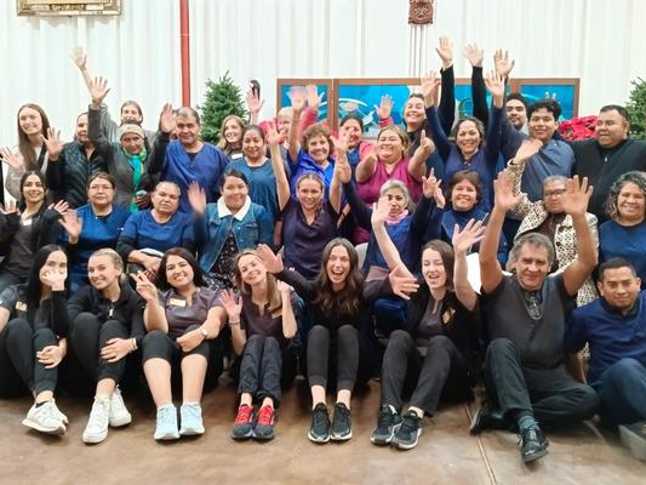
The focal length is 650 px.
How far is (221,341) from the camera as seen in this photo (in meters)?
3.24

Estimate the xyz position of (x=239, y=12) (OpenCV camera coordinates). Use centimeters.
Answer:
(-95, -261, 741)

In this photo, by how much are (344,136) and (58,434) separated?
2.10 m

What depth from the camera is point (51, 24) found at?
761 cm

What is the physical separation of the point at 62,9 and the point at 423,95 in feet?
17.6

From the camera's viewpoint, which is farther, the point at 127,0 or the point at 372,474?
the point at 127,0

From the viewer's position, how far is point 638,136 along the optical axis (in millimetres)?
6159

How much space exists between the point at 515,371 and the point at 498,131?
1493 mm

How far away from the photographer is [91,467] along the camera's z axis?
2.53m

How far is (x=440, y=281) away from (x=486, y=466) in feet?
2.72

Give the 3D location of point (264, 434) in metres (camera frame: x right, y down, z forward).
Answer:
(-0.25, 0.82, 2.77)

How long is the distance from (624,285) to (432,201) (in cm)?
104

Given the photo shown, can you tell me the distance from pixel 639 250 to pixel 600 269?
53cm

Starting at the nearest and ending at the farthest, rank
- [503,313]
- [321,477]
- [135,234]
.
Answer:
[321,477] → [503,313] → [135,234]

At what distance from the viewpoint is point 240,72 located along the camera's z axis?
7479 millimetres

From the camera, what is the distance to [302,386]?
3435 millimetres

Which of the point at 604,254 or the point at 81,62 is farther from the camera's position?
the point at 81,62

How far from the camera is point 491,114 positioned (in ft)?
12.0

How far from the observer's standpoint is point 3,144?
26.2 ft

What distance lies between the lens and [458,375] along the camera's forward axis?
10.0ft

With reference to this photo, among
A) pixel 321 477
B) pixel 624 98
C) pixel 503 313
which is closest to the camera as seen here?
pixel 321 477

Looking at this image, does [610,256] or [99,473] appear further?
[610,256]

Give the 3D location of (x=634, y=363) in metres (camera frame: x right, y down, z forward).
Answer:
(1.24, 0.48, 2.62)
